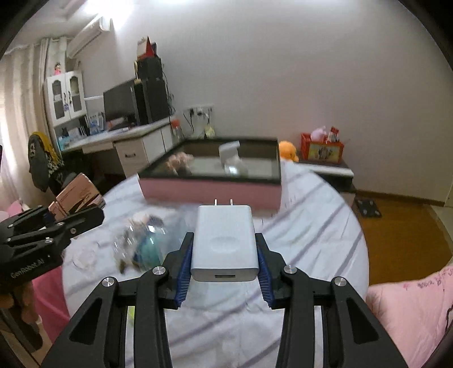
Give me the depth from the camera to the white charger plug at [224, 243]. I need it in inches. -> Its depth is about 3.8 in.
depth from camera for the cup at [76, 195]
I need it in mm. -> 116 mm from the camera.
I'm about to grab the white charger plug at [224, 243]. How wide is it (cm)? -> My estimate is 3.6 cm.
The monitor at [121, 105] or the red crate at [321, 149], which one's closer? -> the red crate
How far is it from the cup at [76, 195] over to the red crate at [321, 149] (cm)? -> That's roughly 134.1 cm.
